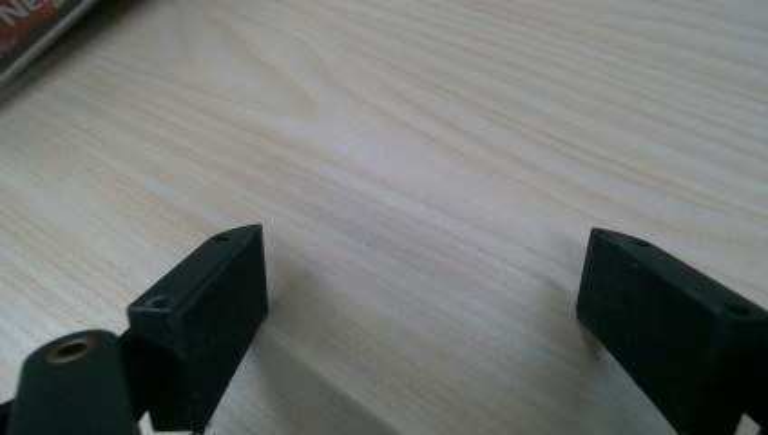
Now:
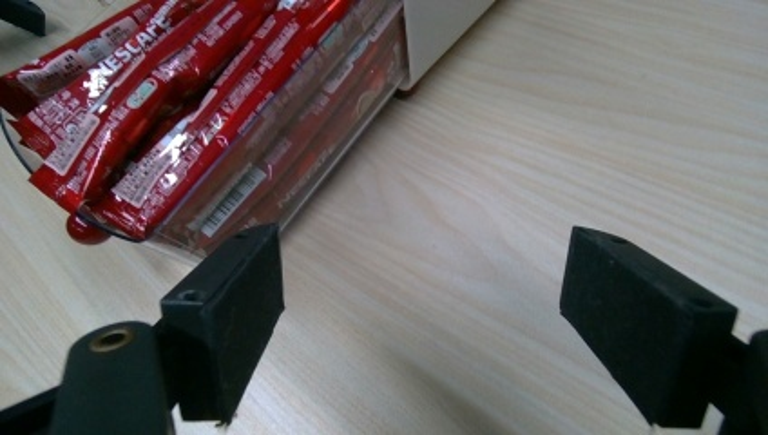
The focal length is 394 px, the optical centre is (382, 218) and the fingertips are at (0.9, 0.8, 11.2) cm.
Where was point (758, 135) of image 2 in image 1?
out of view
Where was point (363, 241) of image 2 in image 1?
[147, 83]
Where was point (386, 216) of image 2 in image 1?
[184, 56]
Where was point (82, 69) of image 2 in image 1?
out of view
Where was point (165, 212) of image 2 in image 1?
out of view
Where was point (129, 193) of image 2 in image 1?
out of view
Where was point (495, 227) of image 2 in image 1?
[320, 62]
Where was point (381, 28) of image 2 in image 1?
out of view
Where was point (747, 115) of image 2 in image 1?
out of view
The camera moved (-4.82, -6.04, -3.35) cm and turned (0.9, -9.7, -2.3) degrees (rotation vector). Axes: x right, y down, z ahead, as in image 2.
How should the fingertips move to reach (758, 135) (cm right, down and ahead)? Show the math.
Match in image 1: out of view, so can't triangulate
Depth ≈ 19.0 cm
Right of the camera ≈ 18.3 cm
Down from the camera ≈ -4.1 cm
Offset = (right, down, depth) − fingertips = (18.3, -4.1, 19.0) − (0.9, 0.8, 11.2) = (17.4, -4.9, 7.8) cm
Is that point where the fingertips would close? no
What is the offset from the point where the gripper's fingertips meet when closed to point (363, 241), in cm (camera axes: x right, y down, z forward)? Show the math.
Match in image 1: (147, 83)
Lens distortion: small
With the camera's turn undone = (147, 83) rotated by (-0.9, 9.7, 2.3) degrees = (236, 93)
Shift in y = 93 − 241 = -148 px
Pixels from centre = 93 − 218 = -125 px
Depth = (focal length × move down − pixels from centre × move ahead) ÷ shift = (394 × (-6.04) − (-125) × (-3.35)) ÷ (-148) = (-2379.76 − 418.75) ÷ (-148) = -2798.51 ÷ (-148) = 18.9 cm
Right of the camera = (x − centre x) × depth ÷ focal length = (363 − 382) × 18.9 ÷ 394 = -0.9 cm
Down from the camera = (y − centre y) × depth ÷ focal length = (241 − 218) × 18.9 ÷ 394 = 1.1 cm
Offset = (right, down, depth) − fingertips = (-0.9, 1.1, 18.9) − (0.9, 0.8, 11.2) = (-1.8, 0.3, 7.7) cm
Is that point where the fingertips would close? no
